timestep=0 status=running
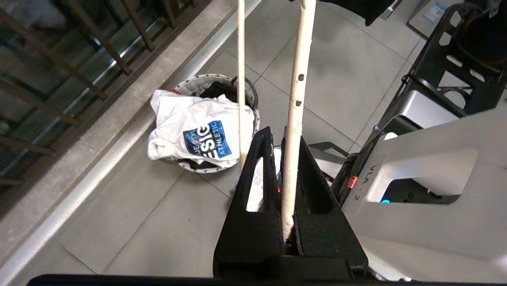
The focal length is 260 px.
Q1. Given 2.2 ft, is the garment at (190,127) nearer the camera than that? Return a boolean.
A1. false

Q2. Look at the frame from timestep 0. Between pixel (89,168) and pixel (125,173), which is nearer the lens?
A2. pixel (89,168)

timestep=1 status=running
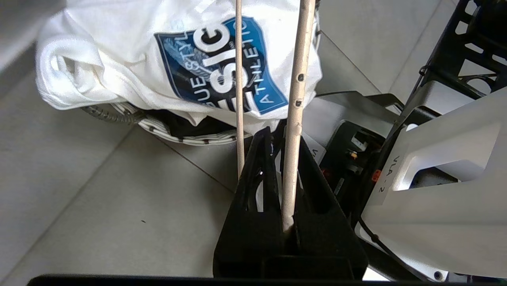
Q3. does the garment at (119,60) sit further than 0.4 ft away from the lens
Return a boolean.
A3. true

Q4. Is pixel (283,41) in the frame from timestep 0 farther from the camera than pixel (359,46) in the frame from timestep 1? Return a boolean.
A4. true

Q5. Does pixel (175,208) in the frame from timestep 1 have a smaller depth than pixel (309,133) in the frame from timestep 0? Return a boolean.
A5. true

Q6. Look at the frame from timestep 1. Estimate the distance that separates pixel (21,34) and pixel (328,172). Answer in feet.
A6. 2.2

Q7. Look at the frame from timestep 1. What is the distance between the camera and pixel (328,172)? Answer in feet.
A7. 1.9

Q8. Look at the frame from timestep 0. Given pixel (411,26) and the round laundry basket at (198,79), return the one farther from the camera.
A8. pixel (411,26)

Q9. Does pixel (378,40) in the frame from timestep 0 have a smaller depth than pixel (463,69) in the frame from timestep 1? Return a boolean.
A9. false

